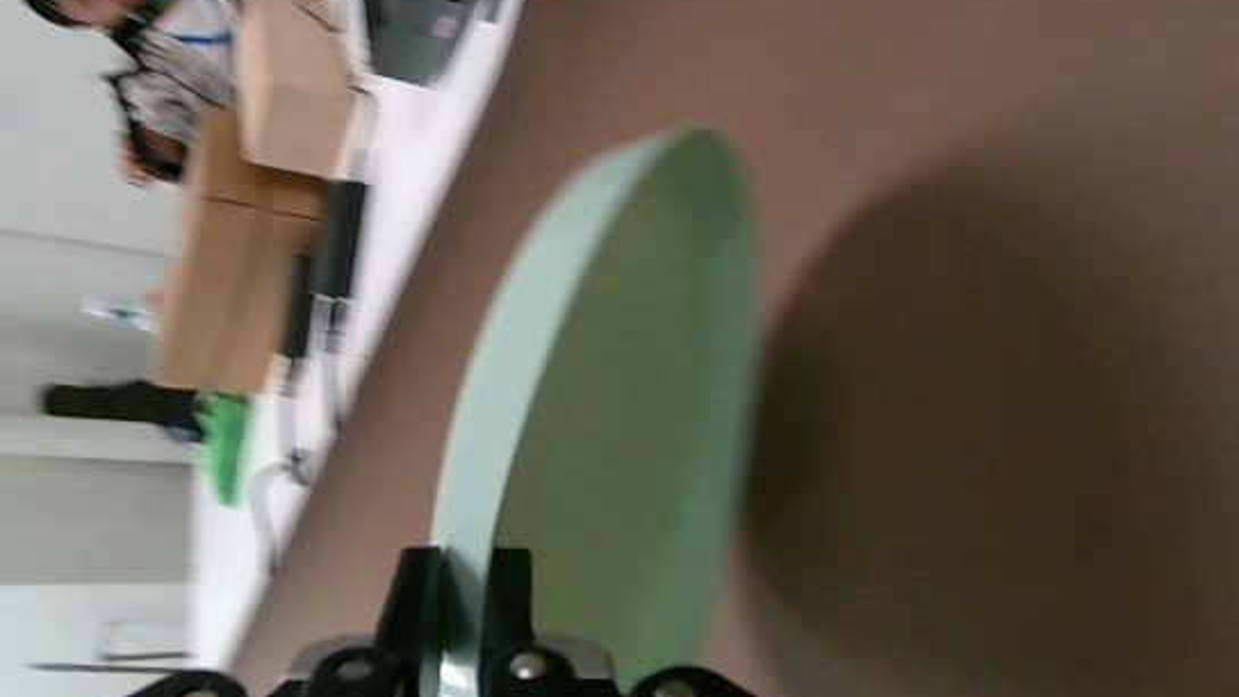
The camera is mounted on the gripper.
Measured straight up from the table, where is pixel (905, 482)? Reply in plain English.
It's 0.0 cm up.

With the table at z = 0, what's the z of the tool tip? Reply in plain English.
The tips are 14.0 cm up.

